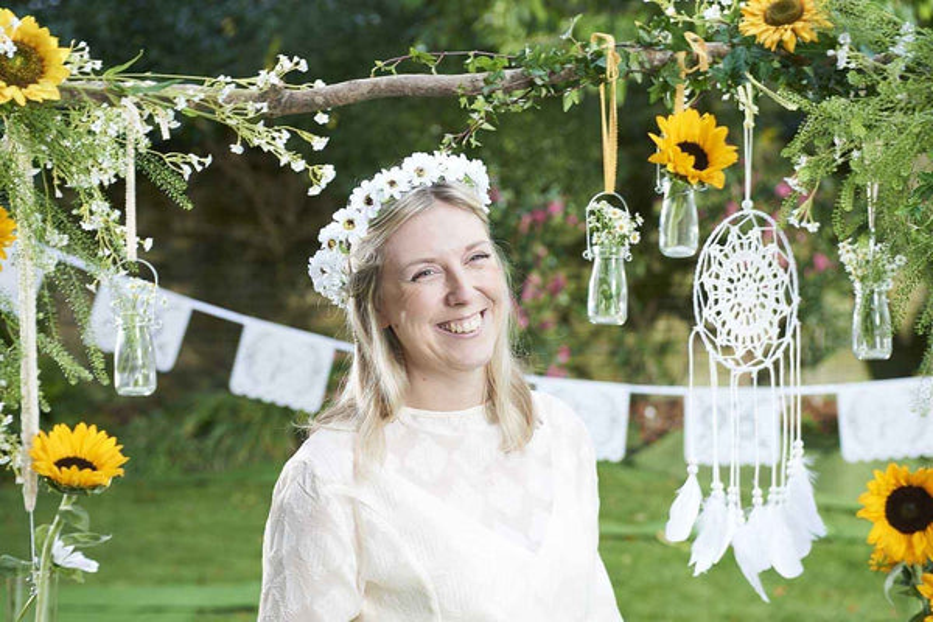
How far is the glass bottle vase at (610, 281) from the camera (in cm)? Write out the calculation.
Opposite edges: (610, 250), (606, 325)
Actual size ≈ 12.9 cm
Size in the image = √((610 - 606)² + (325 - 250)²) = 75 px
Focal length ≈ 1250 px
Distance from the camera = focal length · actual size / size in the image = 1250 · 12.9 / 75 = 215.0 cm
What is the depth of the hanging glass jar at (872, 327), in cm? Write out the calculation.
Opposite edges: (872, 288), (872, 360)
Actual size ≈ 12.2 cm
Size in the image = 360 - 288 = 72 px
Distance from the camera = focal length · actual size / size in the image = 1250 · 12.2 / 72 = 211.8 cm
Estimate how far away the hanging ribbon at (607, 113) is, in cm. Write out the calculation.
Opposite edges: (601, 32), (613, 192)
Actual size ≈ 26.0 cm
Size in the image = √((613 - 601)² + (192 - 32)²) = 160 px
Distance from the camera = focal length · actual size / size in the image = 1250 · 26.0 / 160 = 203.1 cm
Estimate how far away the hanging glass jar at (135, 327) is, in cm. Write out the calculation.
Opposite edges: (136, 258), (135, 397)
Actual size ≈ 23.1 cm
Size in the image = √((136 - 135)² + (397 - 258)²) = 139 px
Distance from the camera = focal length · actual size / size in the image = 1250 · 23.1 / 139 = 207.7 cm
